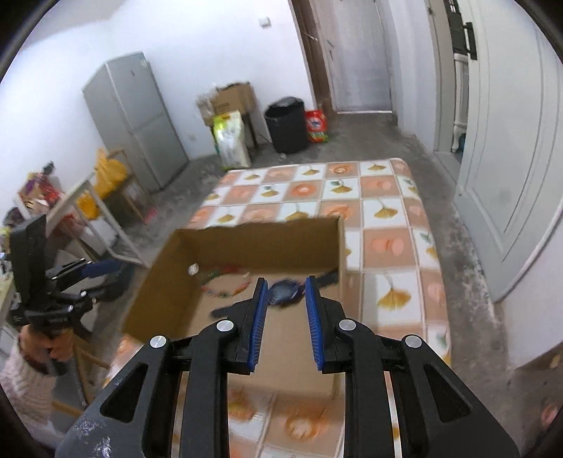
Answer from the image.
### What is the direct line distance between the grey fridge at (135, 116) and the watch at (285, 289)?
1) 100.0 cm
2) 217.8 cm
2) 217.8 cm

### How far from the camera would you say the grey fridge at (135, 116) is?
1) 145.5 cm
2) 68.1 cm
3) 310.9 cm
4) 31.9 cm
1) 145.5 cm

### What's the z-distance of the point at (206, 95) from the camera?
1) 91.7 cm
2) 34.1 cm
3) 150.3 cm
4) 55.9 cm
3) 150.3 cm

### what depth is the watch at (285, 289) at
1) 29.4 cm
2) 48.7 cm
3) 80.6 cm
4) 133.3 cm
1) 29.4 cm

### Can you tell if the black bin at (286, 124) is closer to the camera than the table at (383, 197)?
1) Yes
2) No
2) No

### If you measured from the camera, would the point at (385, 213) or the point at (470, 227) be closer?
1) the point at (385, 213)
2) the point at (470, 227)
1) the point at (385, 213)

